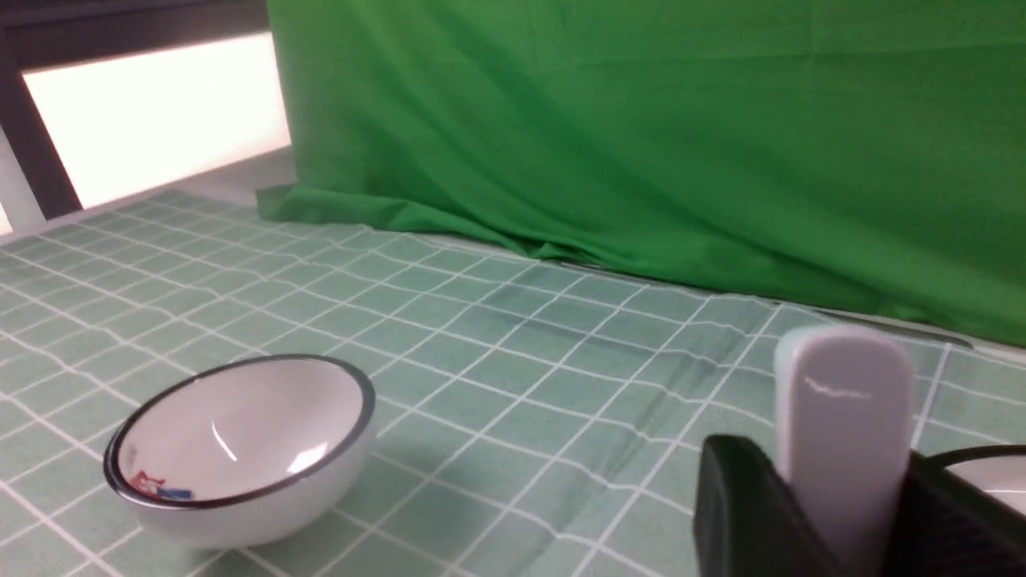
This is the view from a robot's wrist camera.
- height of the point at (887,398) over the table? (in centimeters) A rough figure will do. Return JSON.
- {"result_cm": 17}
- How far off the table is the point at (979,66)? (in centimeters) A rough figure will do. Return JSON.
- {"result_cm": 15}
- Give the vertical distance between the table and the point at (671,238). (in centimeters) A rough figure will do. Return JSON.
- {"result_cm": 3}
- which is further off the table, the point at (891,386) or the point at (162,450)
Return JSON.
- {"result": "point at (891,386)"}
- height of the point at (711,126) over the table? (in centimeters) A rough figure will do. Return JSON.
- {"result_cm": 11}
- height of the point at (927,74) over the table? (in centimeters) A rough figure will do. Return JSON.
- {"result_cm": 15}
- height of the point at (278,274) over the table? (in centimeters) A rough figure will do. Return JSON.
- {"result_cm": 0}
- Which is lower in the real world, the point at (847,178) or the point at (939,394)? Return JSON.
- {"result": "point at (939,394)"}
